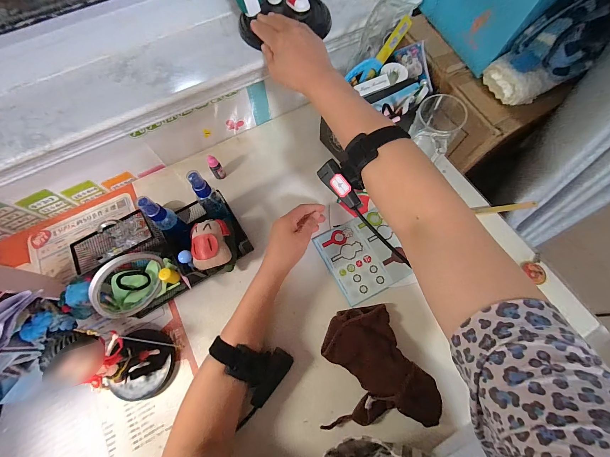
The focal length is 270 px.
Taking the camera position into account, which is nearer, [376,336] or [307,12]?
[376,336]

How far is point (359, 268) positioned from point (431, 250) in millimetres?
184

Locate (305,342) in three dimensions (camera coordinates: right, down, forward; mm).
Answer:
(1, 171, 402)

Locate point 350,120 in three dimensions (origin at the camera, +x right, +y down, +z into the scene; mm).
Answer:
(53, -124, 308)

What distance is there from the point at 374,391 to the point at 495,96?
47.0 centimetres

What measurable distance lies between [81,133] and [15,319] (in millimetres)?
239

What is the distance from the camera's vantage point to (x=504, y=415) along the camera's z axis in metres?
0.179

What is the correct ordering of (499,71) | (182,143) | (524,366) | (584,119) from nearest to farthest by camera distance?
(524,366), (584,119), (499,71), (182,143)

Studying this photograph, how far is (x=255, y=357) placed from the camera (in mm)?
325

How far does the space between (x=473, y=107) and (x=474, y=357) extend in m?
0.375

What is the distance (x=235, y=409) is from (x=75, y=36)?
0.560 m

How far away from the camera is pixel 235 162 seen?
20.32 inches

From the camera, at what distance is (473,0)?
387 mm

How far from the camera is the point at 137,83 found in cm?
38.7

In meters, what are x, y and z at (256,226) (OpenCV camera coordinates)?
(-0.086, -0.003, 0.469)

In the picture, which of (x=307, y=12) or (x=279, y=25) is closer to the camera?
(x=279, y=25)

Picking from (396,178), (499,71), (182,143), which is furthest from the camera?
(182,143)

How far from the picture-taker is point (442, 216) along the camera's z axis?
0.814ft

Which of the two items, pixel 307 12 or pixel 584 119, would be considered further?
pixel 307 12

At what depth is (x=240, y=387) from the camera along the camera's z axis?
1.070ft

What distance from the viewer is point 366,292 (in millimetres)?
416

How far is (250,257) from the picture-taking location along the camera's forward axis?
17.68 inches

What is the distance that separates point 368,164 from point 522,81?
0.949 feet
